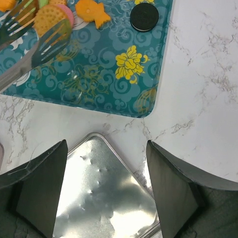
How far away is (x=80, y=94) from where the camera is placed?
325mm

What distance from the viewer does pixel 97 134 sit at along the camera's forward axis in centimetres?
32.2

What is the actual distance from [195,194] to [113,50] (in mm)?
297

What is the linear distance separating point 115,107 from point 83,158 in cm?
10.0

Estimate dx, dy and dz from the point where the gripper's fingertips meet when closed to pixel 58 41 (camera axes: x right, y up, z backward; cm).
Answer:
(-5.9, 11.0, -6.8)

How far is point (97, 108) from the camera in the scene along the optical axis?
0.322 meters

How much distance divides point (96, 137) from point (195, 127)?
161 millimetres

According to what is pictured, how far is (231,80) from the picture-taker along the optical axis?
32.0 centimetres

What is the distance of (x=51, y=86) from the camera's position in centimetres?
32.8

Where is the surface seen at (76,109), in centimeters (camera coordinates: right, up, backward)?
(-7.2, 1.7, -32.7)

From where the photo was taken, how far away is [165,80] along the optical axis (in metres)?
0.324

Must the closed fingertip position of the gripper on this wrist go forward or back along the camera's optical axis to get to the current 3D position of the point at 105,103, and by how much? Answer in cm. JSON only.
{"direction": "forward", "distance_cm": 17.4}

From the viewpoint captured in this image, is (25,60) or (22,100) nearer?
(25,60)

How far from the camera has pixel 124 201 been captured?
0.314m

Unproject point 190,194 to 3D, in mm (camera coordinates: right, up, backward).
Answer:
(26, -27, -72)

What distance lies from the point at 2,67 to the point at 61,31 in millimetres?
187

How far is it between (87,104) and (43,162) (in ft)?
0.754

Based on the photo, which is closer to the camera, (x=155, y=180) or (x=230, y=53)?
(x=155, y=180)

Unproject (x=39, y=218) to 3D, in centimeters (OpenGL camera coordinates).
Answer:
(-3.8, -4.7, -8.9)

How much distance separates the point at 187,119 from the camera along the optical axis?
0.319 m

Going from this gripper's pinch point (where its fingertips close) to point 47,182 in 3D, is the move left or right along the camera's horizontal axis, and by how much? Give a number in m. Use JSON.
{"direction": "left", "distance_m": 0.028}

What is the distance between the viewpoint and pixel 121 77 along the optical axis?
32.3 cm

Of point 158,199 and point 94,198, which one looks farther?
point 94,198

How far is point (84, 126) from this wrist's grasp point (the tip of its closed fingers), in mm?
183

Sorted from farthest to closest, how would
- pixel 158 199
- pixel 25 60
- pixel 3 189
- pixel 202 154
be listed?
pixel 202 154
pixel 25 60
pixel 158 199
pixel 3 189

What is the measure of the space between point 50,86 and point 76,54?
0.072m

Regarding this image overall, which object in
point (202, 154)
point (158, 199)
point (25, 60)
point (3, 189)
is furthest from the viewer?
point (202, 154)
